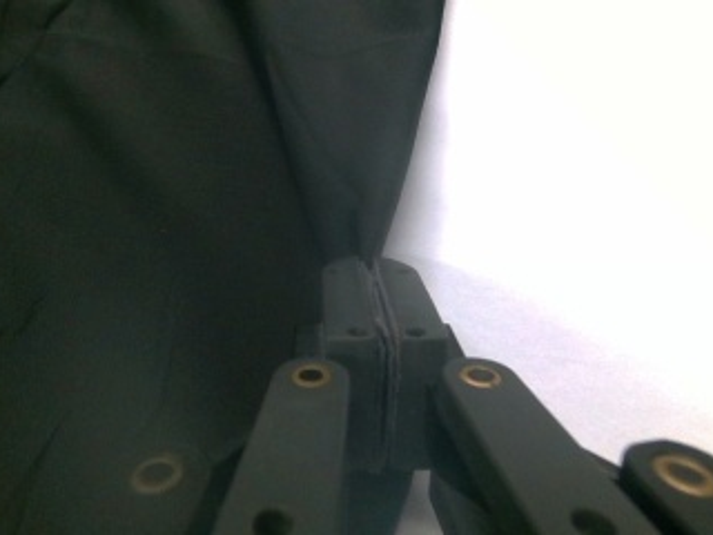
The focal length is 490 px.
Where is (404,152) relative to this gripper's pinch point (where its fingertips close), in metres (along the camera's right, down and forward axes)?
(0.013, -0.041, 0.033)

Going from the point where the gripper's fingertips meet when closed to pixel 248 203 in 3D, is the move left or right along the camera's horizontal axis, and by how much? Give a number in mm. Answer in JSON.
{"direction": "left", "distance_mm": 37}

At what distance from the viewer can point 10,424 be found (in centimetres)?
12.6

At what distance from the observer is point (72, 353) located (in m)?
0.14

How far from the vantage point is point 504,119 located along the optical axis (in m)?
0.16

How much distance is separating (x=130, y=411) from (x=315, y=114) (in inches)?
4.19

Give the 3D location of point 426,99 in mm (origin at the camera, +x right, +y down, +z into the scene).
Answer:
(23, -56, 164)

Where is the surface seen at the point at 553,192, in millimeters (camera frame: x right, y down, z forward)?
(57, -22, 146)

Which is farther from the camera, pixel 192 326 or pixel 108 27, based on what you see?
pixel 108 27

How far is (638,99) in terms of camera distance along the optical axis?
0.499 feet

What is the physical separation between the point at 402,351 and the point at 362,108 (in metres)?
0.10

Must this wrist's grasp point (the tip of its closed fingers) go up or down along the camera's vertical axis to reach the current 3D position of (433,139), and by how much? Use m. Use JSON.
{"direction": "up", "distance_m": 0.047}

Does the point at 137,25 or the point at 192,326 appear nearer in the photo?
the point at 192,326

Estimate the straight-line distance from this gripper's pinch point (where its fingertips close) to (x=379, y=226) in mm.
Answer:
32

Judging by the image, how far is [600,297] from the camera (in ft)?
0.44

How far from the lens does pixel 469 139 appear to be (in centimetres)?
15.6

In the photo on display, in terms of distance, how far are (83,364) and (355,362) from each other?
0.10 metres

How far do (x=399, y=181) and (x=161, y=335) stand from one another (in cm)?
8.4

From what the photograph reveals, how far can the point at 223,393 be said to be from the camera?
13.0 cm

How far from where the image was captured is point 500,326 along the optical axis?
0.14 m

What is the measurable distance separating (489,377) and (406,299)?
0.02 m

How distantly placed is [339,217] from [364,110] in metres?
0.04

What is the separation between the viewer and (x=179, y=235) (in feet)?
0.52

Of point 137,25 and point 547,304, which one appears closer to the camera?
point 547,304

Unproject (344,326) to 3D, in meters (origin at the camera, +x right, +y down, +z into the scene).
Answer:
(-0.002, 0.010, 0.082)
